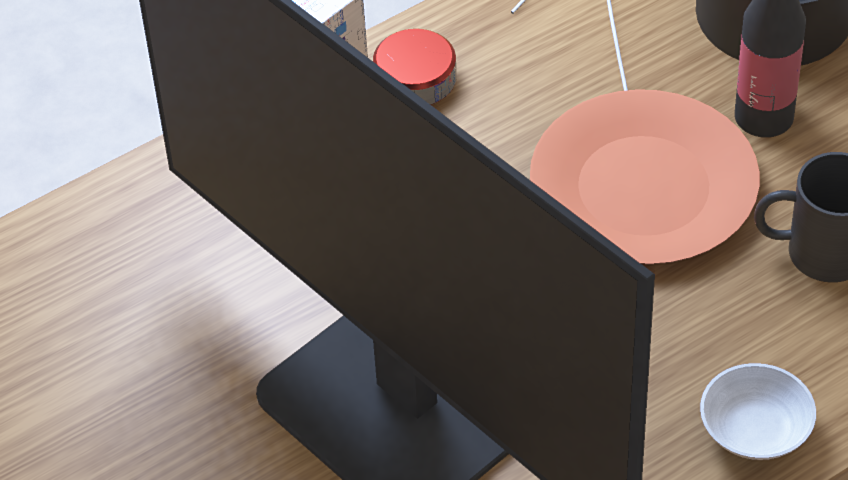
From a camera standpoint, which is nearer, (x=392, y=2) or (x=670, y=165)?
(x=670, y=165)

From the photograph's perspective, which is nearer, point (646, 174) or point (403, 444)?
point (403, 444)

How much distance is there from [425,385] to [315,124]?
31.2cm

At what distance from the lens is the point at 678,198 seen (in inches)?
93.83

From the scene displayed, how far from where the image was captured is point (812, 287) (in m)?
2.313

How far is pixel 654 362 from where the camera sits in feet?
7.429

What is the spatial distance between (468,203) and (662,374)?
1.484 ft

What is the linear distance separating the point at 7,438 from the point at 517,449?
492mm

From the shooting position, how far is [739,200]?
2.364 metres

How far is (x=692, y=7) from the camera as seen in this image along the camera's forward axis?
2552 millimetres

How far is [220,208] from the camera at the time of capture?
226.3cm

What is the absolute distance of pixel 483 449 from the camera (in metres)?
2.198

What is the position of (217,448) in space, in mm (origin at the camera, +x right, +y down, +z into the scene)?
(-189, 190, 2221)

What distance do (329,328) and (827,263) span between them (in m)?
0.474

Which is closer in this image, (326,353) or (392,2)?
(326,353)

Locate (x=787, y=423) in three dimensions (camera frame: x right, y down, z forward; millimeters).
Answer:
(330, 167, 2210)

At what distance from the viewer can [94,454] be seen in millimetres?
2221
